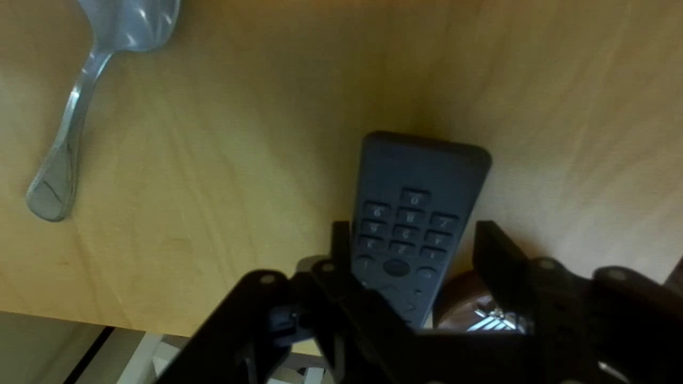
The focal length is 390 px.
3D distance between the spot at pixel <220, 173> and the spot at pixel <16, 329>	1080 mm.
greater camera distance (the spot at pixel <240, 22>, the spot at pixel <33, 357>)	The spot at pixel <33, 357>.
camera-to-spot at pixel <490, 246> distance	151 mm.
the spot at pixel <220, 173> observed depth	186 mm.
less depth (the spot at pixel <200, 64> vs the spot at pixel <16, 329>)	The spot at pixel <200, 64>.
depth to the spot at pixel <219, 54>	152 mm.
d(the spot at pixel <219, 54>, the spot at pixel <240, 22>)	16 mm.
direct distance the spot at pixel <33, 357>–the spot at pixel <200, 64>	1114 mm.
